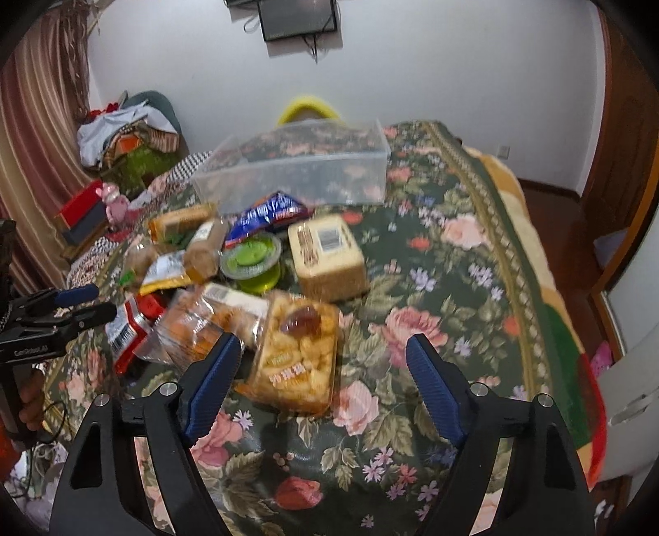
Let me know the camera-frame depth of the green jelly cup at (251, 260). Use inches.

8.4in

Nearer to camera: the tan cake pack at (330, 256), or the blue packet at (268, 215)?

The tan cake pack

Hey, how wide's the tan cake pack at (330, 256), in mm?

55mm

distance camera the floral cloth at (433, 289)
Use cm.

20.4cm

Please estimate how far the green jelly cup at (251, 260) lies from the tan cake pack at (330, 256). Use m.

0.068m

